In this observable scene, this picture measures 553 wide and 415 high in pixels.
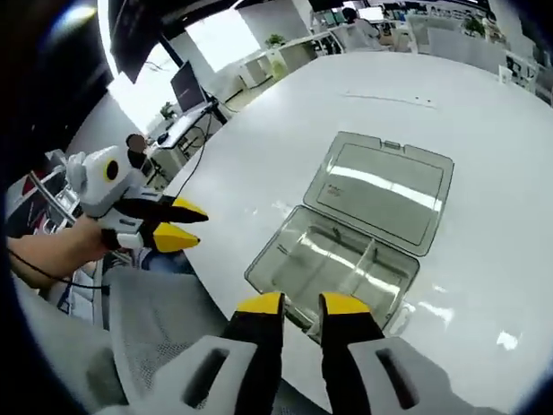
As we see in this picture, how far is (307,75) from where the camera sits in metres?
0.713

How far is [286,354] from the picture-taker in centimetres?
17.9

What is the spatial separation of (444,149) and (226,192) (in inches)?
18.00

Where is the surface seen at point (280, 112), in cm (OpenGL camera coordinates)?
(0.6, 30.6, -55.6)

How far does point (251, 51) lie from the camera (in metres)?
3.541

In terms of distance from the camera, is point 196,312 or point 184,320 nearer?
point 184,320

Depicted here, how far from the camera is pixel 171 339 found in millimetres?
178

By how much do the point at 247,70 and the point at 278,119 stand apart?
4.290 metres

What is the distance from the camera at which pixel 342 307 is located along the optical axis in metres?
0.083

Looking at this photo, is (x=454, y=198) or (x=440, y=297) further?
(x=454, y=198)

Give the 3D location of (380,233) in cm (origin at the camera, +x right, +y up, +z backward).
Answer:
(11.1, -2.8, -17.9)

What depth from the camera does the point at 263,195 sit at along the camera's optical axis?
0.356m

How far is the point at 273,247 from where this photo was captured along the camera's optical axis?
0.233 metres

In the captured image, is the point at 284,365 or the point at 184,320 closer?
the point at 284,365

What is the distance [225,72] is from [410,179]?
15.878ft

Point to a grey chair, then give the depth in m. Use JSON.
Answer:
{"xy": [164, 323], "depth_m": 0.195}

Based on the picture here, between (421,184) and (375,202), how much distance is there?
0.060 m

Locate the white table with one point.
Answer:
[496,152]

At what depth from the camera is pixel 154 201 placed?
204mm
